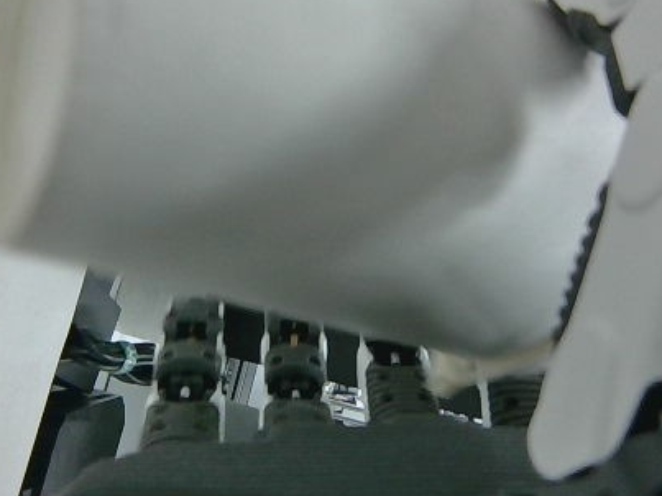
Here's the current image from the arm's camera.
The distance from the camera to the white cup at (291, 132) is 0.139 m.
Of the spot at (317, 375) and the spot at (547, 87), the one with the larger depth is the spot at (317, 375).
Between the spot at (388, 59) and the spot at (370, 444), the nearer to the camera turns out to be the spot at (370, 444).
The camera's distance to the spot at (262, 486) comes out to 0.104 m.
Measured from the camera, the spot at (572, 368) is 0.098 m away.
The spot at (358, 56) sits 0.141 m from the camera.
The direct distance between the white cup at (291, 132) and the spot at (547, 87) works out to 0.045 m.
